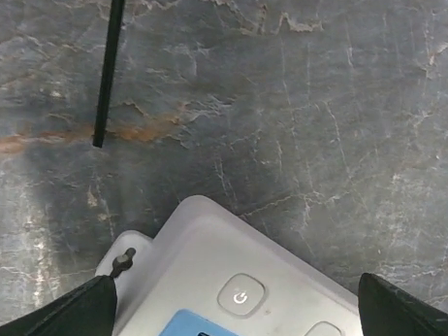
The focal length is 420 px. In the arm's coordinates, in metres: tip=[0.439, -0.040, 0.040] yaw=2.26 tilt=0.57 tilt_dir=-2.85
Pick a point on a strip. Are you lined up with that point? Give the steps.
Strip: at (211, 250)
Where the gripper would land: (235, 283)
Offset right in the image ≈ -0.009 m
Offset up in the image ≈ 0.015 m
Image right, in the arm's axes = (cos(yaw), sin(yaw)) = (cos(2.26), sin(2.26)) = (-0.636, 0.772)
Image up, in the arm's axes = (-sin(yaw), cos(yaw)) = (-0.772, -0.636)
Move = offset right × image right + offset up × image up = -0.009 × (-0.636, 0.772) + 0.015 × (-0.772, -0.636) = (-0.006, -0.016) m
Target = tip + move = (0.439, -0.040) + (-0.006, -0.016) = (0.433, -0.056) m
Length of the move = √((-0.006)² + (-0.016)²) = 0.017 m
Lined up (within 0.02 m)? 0.017 < 0.02, so yes
